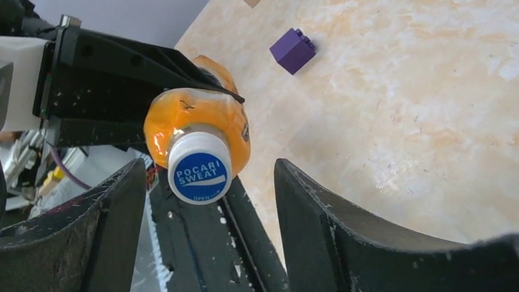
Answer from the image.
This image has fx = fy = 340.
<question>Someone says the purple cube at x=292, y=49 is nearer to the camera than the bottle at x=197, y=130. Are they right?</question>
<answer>no</answer>
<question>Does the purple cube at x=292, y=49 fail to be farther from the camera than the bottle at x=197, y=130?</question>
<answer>no</answer>
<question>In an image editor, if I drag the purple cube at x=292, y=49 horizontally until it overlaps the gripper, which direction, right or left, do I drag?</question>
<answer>left</answer>
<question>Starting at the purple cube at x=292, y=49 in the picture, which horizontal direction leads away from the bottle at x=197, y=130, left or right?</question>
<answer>right</answer>
